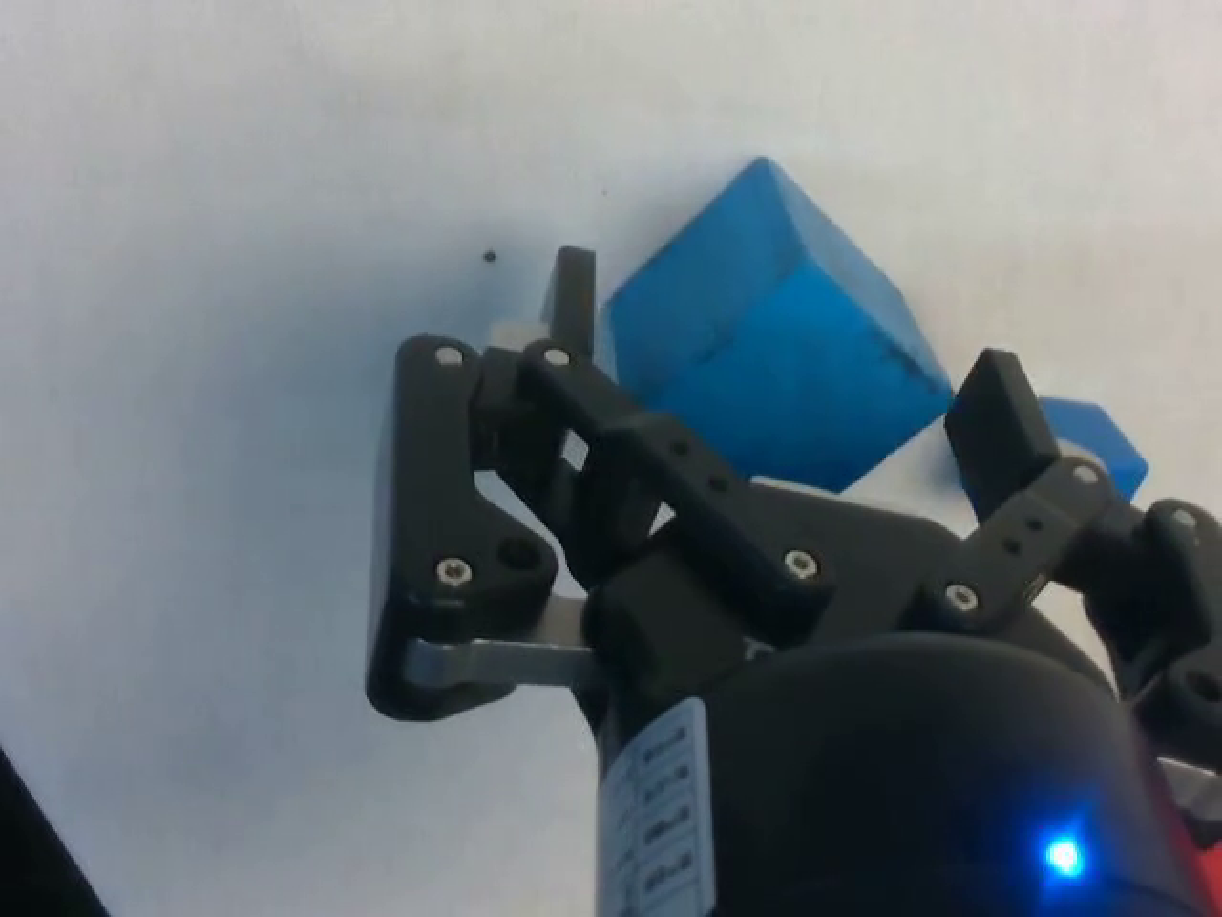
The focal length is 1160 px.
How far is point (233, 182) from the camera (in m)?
0.253
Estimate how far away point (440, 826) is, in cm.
39.0
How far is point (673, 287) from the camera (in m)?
0.253
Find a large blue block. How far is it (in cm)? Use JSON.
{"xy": [760, 333], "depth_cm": 22.2}
